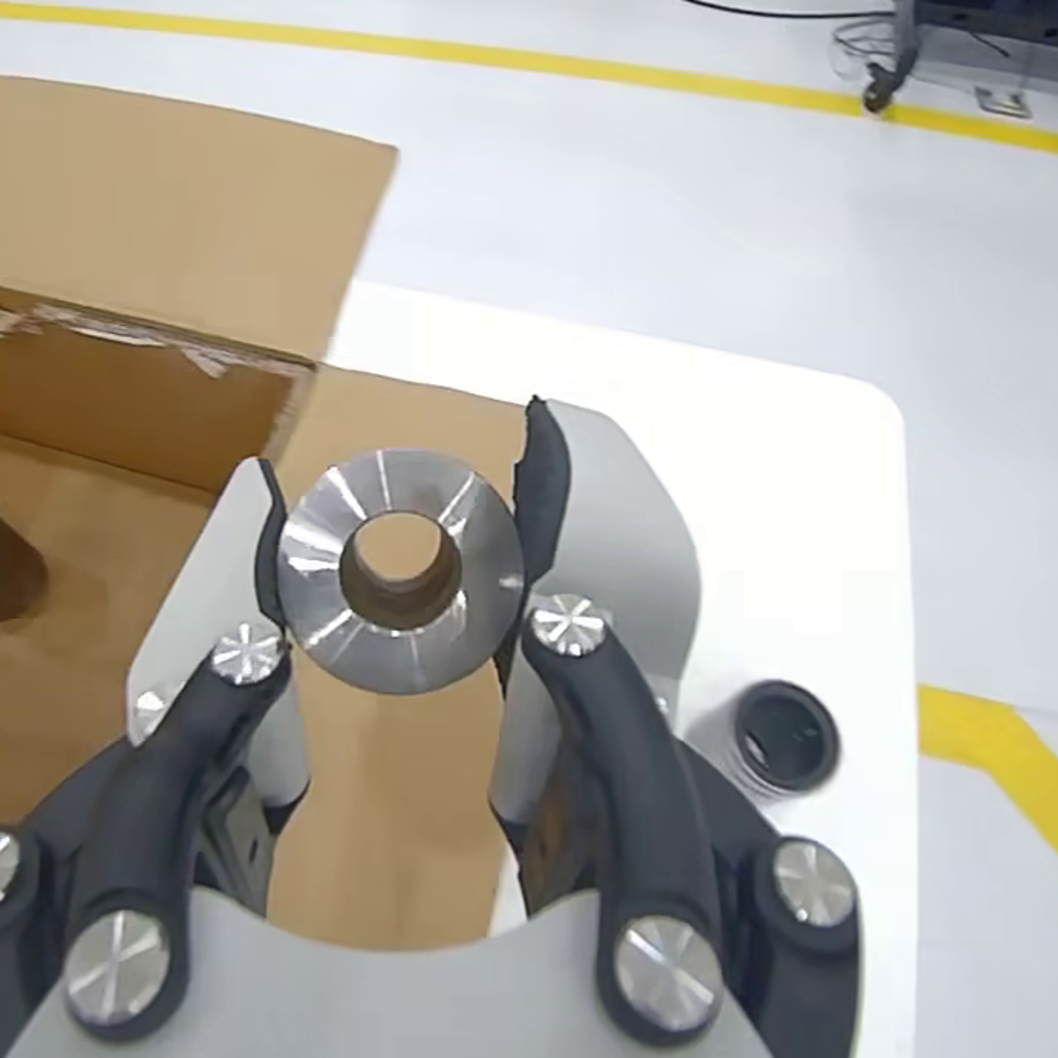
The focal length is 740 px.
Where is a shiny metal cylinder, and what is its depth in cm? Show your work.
Position in the image: (473, 574)
Edge pixels: (379, 451), (420, 694)
Apparent size = √((420 − 379)² + (694 − 451)²) = 246 px
Actual size ≈ 3.6 cm
Distance = focal length × actual size / apparent size = 740 × 3.6 / 246 = 10.8 cm
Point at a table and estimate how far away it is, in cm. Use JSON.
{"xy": [770, 486], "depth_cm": 45.7}
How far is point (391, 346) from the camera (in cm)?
52.6
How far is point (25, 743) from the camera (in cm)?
38.5
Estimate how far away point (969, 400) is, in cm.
123.1
